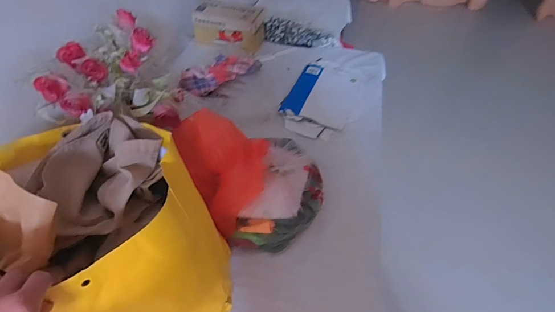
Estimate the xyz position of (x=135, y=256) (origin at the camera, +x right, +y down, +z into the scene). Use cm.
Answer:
(-16.6, 11.7, 38.3)

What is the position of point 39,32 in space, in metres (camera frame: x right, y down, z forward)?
(-0.574, -0.299, 0.791)

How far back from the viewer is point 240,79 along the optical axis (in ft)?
3.571

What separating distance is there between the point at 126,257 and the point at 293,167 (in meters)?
0.397

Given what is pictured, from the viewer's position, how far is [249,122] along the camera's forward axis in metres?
0.973

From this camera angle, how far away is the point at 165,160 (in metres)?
0.492

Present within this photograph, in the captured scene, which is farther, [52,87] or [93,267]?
[52,87]

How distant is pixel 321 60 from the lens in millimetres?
1161

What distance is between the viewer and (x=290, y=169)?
0.686m

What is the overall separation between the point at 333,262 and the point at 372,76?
67.0 cm

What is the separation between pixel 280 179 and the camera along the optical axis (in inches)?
26.42

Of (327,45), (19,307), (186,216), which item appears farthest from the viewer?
(327,45)

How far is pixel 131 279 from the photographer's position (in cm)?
40.2

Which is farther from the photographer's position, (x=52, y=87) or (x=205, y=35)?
(x=205, y=35)

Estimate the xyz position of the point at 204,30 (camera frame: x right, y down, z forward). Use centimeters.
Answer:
(-25.8, -44.2, 115.3)

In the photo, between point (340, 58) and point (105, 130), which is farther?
point (340, 58)

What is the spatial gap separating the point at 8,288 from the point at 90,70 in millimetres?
469

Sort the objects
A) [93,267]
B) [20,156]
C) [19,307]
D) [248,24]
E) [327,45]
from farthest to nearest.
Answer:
1. [327,45]
2. [248,24]
3. [20,156]
4. [93,267]
5. [19,307]

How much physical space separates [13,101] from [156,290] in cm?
59.0

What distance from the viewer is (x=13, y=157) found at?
0.550 m

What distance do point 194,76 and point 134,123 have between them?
1.425 feet

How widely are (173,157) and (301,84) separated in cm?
64.8

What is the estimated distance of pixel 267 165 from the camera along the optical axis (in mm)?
681
